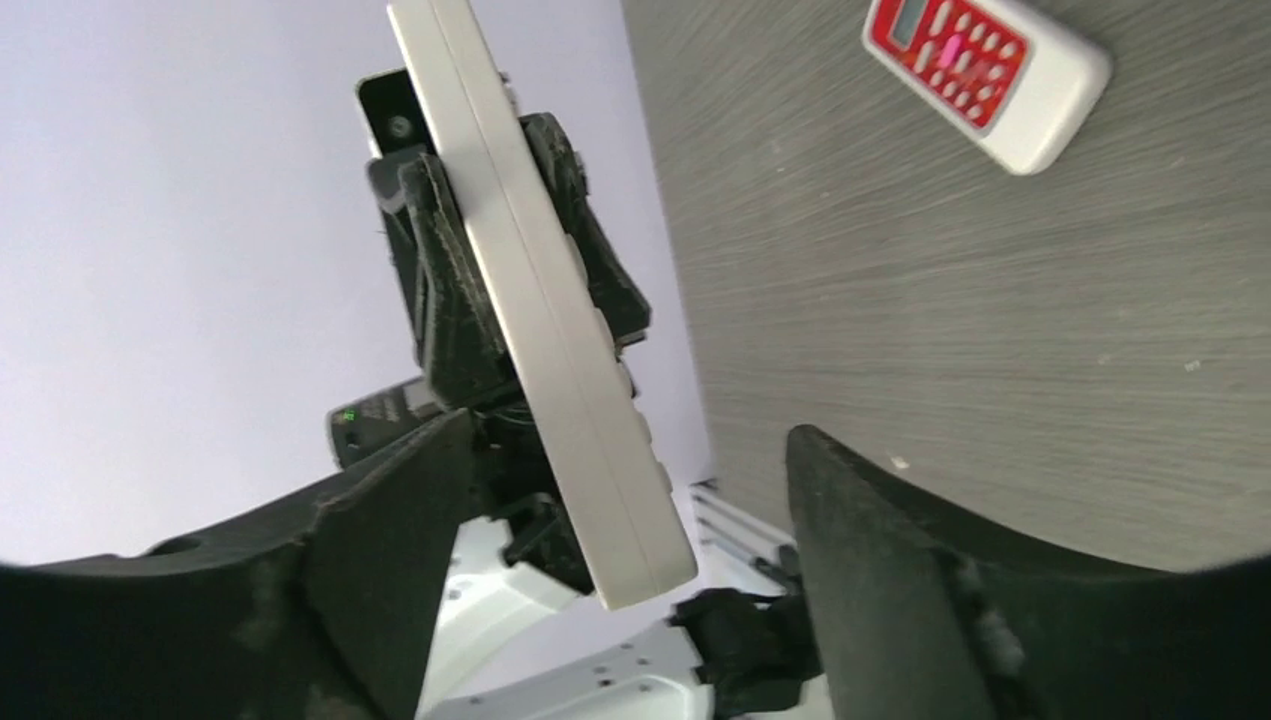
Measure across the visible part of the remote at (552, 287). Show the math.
True size ≈ 1.9 cm
Opposite edges: (494, 309), (585, 276)
Apparent size = √((585 - 494)² + (309 - 276)²) = 97 px
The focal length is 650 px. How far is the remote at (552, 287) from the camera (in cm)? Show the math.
Depth = focal length × true size / apparent size = 650 × 1.9 / 97 = 12.7 cm
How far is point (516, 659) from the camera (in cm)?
75.8
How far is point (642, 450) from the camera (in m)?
0.123
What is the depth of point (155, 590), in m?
0.052
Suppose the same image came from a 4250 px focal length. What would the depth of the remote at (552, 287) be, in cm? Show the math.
Depth = focal length × true size / apparent size = 4250 × 1.9 / 97 = 83.2 cm
